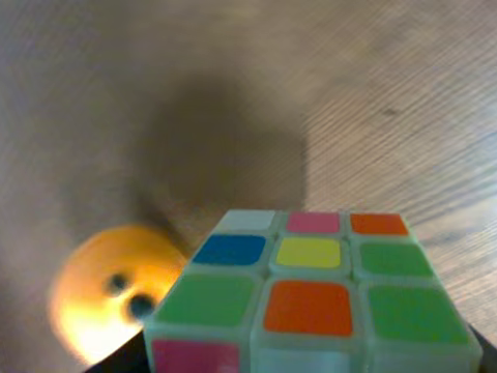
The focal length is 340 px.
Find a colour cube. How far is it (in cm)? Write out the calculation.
Position in the image: (308, 294)
Edge pixels: (169, 291), (444, 291)
Span in the image = 444 − 169 = 275 px
Real span ≈ 5.6 cm
Depth = focal length × real span / span in the image = 340 × 5.6 / 275 = 6.9 cm
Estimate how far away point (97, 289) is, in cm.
13.9
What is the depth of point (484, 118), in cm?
13.5
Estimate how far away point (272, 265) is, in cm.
7.8
